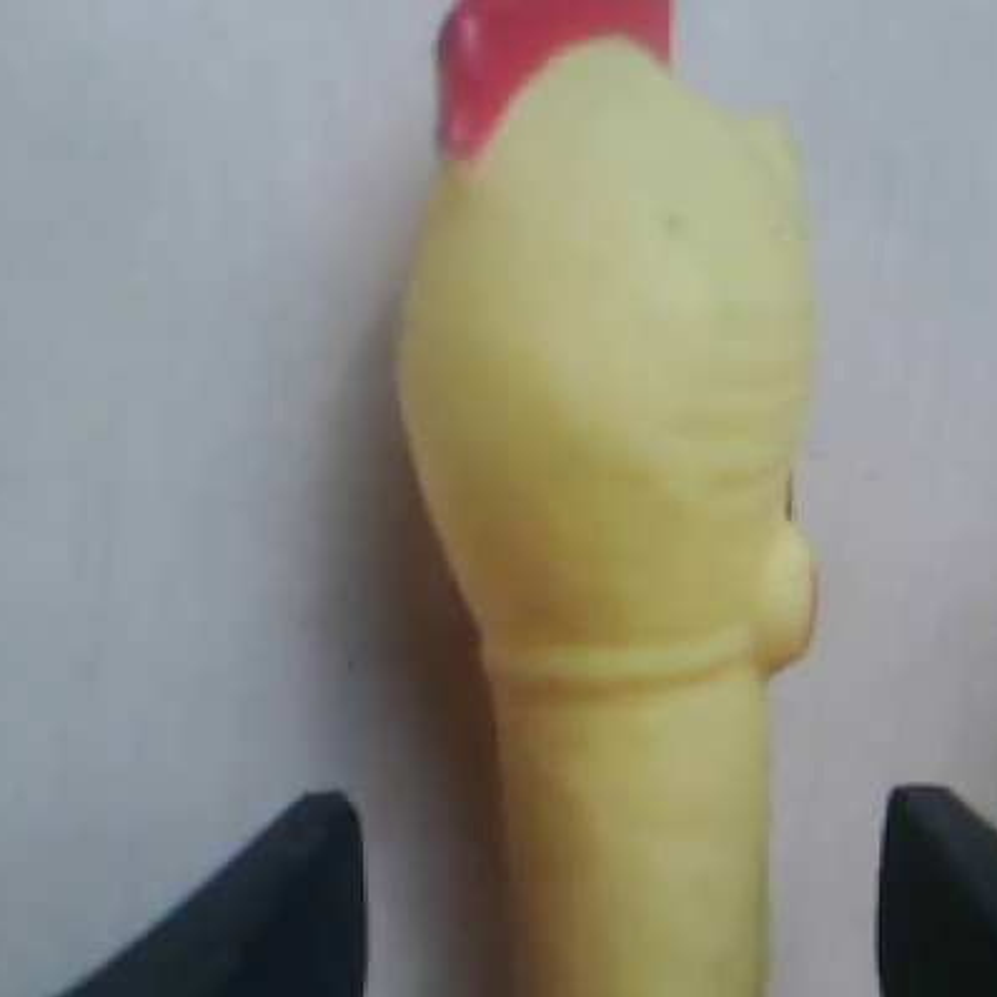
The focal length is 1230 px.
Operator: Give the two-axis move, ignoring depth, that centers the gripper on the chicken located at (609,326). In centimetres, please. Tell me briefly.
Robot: Approximately 0.1 cm left and 5.6 cm up.
